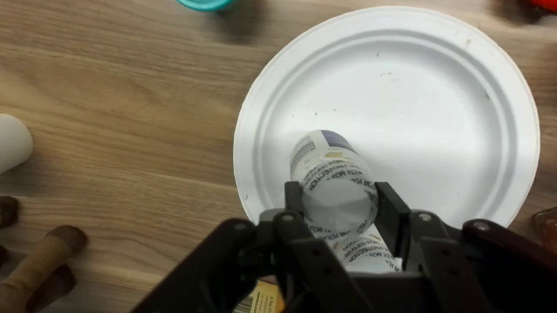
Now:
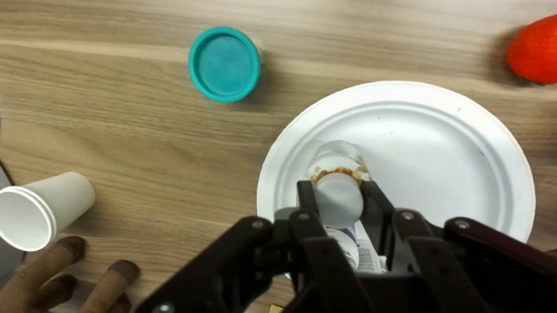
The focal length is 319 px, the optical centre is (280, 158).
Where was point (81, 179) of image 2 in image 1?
[15, 124]
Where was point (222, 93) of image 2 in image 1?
[199, 1]
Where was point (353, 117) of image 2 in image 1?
[349, 51]
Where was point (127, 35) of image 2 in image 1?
out of view
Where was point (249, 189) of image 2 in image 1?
[223, 138]
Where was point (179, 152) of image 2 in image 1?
[141, 91]
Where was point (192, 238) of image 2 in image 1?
[152, 199]
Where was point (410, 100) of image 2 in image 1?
[415, 30]
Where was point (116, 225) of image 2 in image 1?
[59, 182]
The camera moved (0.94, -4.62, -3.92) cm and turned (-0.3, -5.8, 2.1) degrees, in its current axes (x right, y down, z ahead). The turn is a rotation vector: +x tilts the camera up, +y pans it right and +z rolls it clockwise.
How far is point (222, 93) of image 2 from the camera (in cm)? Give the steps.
Match in image 1: (199, 1)
Lens distortion: small
Without the rotation = (199, 1) rotated by (0.3, 5.8, -2.1) degrees = (227, 5)
Parallax in y = 5 - 93 = -88 px
Pixels from centre = 5 - 158 = -153 px
Depth = (focal length · move down - pixels from centre · move ahead) / parallax = (319 · (-4.62) - (-153) · (-3.92)) / (-88) = (-1473.78 - 599.76) / (-88) = -2073.54 / (-88) = 23.6 cm
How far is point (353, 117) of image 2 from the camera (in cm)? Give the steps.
Match in image 1: (349, 51)
Lens distortion: small
Without the rotation = (349, 51) rotated by (0.3, 5.8, -2.1) degrees = (380, 43)
Parallax in y = 43 - 117 = -74 px
Pixels from centre = 43 - 158 = -115 px
Depth = (focal length · move down - pixels from centre · move ahead) / parallax = (319 · (-4.62) - (-115) · (-3.92)) / (-74) = (-1473.78 - 450.8) / (-74) = -1924.58 / (-74) = 26.0 cm
